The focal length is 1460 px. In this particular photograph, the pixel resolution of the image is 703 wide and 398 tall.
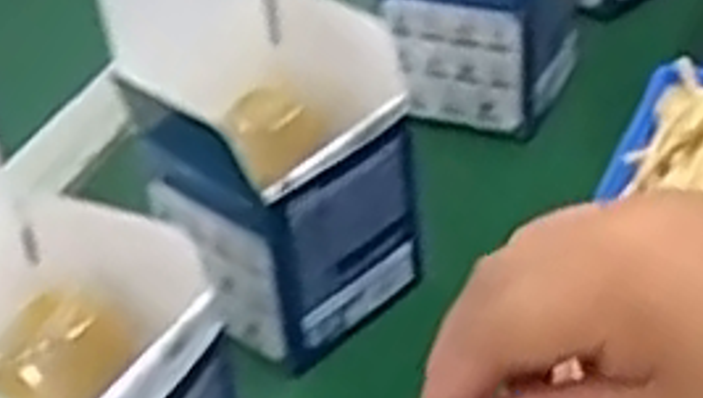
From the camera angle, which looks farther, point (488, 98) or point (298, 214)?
point (488, 98)

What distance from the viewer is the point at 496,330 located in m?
0.391

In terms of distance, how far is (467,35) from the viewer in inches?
27.54

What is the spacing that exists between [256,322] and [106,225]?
0.389 ft

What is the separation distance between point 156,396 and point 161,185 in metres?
0.159

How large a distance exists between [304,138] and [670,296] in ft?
0.854

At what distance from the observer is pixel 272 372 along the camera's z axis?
0.608 meters

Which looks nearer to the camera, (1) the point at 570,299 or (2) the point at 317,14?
(1) the point at 570,299

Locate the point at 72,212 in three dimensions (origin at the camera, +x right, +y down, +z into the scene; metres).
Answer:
(-0.095, 0.005, 0.507)

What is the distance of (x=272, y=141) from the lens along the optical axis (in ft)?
1.971

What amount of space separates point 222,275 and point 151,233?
0.108 m

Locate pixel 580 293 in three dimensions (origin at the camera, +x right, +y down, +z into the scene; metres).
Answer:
(0.060, 0.025, 0.380)

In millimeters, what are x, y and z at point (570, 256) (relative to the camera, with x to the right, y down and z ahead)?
(59, 16, 390)

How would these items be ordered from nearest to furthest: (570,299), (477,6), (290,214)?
(570,299)
(290,214)
(477,6)

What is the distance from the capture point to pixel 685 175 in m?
0.616

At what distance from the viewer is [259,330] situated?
601 mm

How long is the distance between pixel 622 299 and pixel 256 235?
0.222 metres

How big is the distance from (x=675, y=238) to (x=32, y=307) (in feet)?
0.730

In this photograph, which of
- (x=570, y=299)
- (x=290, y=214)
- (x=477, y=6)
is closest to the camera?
(x=570, y=299)

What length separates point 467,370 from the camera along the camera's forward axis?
400mm

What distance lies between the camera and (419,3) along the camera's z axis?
70.0cm

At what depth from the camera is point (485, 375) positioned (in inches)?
15.61
